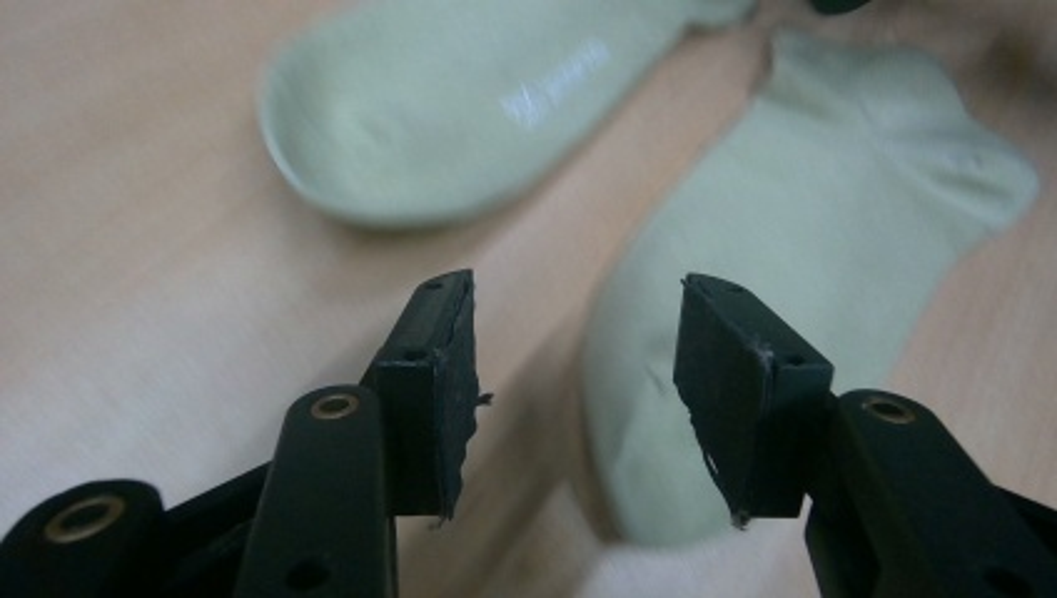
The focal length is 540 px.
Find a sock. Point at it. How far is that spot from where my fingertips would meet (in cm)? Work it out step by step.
Where the fingertips would meet: at (574, 335), depth ~ 11.4 cm
Sock: at (856, 183), depth ~ 16.8 cm
Forward = object depth - fingertip depth = 16.8 - 11.4 = 5.4 cm
Right of the fingertips ~ 9.3 cm
Down from the fingertips ~ -4.4 cm
Straight-line distance = sqrt(forward**2 + right**2 + down**2) = sqrt(5.4**2 + 9.3**2 + (-4.4)**2) = 11.6 cm
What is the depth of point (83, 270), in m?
0.122
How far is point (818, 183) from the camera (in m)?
0.167
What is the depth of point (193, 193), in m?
0.133
